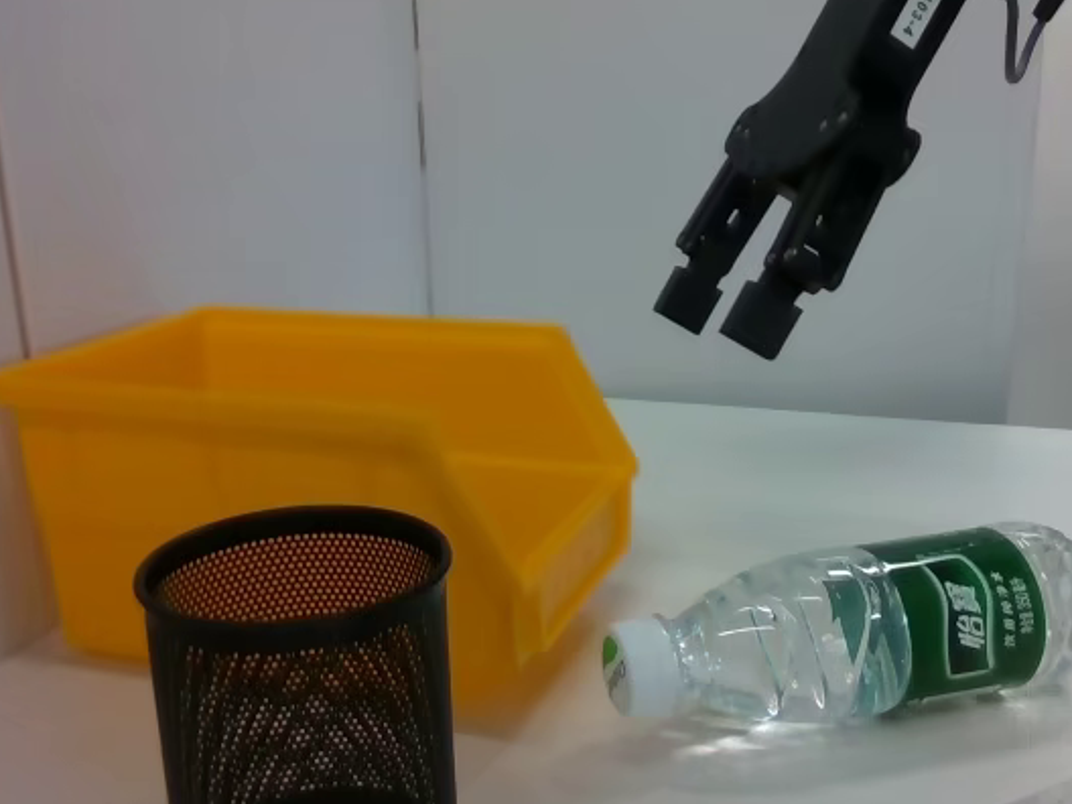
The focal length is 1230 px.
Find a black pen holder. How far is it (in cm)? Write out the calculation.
Position in the image: (309, 723)
Opposite edges: (159, 730), (451, 722)
Size in the image = √((451 − 159)² + (730 − 722)²) = 292 px
Real size ≈ 7.7 cm
Distance = focal length × real size ÷ size in the image = 1230 × 7.7 ÷ 292 = 32.4 cm
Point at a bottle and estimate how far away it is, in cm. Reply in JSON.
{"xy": [876, 628], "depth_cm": 42.5}
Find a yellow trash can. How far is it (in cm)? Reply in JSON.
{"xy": [329, 437], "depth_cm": 42.7}
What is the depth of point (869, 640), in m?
0.42
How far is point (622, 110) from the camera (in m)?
0.82
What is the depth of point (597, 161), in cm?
83.2
